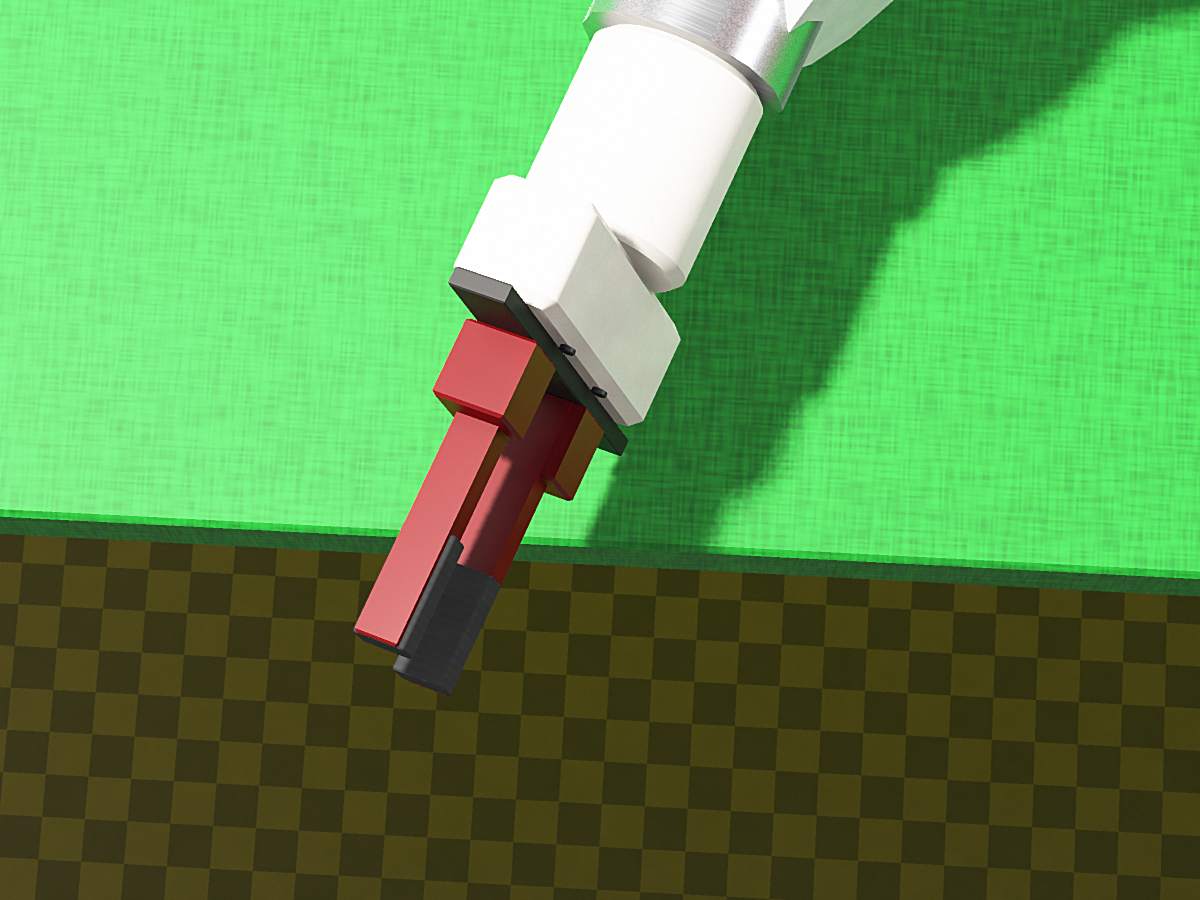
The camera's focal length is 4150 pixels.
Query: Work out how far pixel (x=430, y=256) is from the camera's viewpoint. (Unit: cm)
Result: 131.0
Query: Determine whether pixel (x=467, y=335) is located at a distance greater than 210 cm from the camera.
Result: no
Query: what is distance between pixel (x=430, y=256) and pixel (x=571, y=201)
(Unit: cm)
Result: 15.1
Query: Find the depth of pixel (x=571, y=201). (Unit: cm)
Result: 116.6
